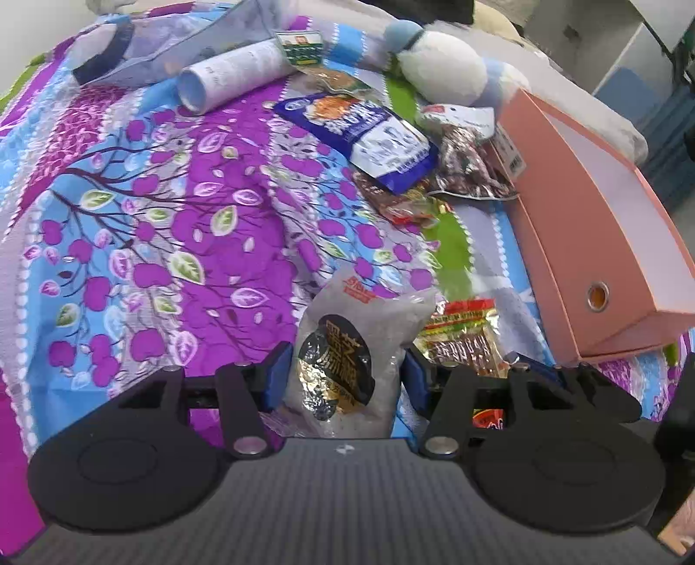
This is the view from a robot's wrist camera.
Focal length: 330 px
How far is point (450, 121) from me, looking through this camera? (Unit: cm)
35.9 centimetres
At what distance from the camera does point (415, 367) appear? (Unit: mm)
112 millimetres
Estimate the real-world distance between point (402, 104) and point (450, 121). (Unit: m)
0.080 metres
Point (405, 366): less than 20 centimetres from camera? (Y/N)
Y
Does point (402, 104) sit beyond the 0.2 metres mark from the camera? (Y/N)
Y
